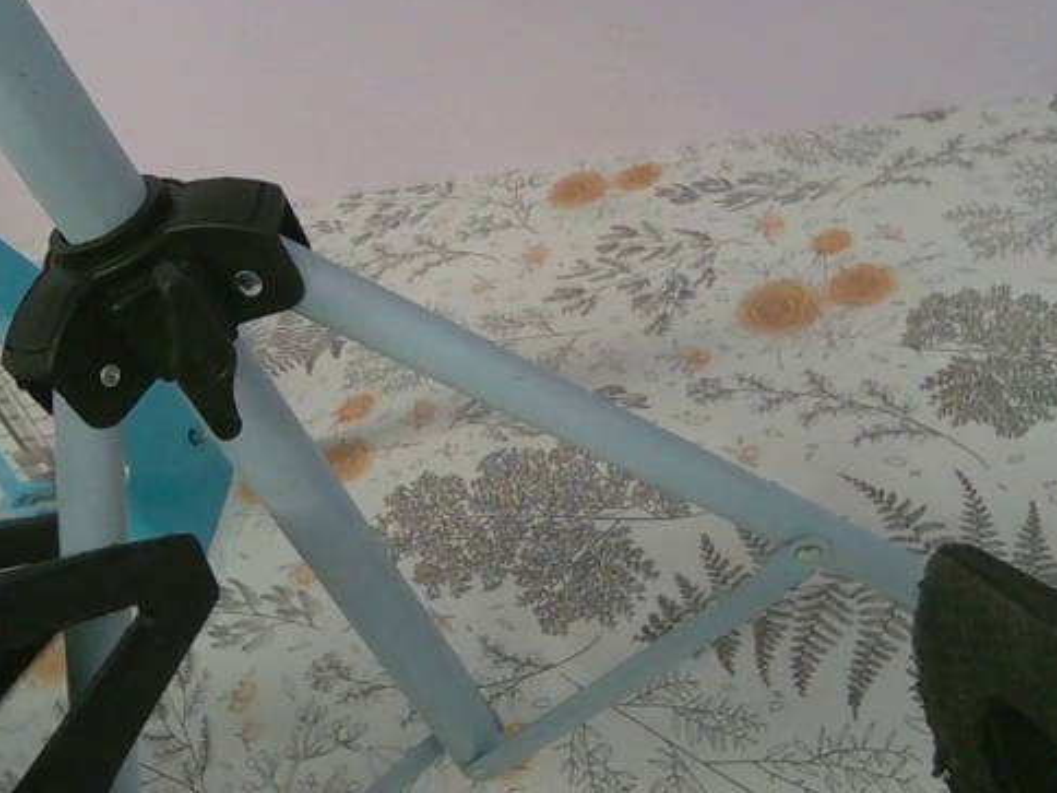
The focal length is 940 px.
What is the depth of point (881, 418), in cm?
40.5
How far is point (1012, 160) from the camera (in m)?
0.499
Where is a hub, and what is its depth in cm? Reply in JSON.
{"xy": [153, 291], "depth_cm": 18.1}
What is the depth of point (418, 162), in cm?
68.3
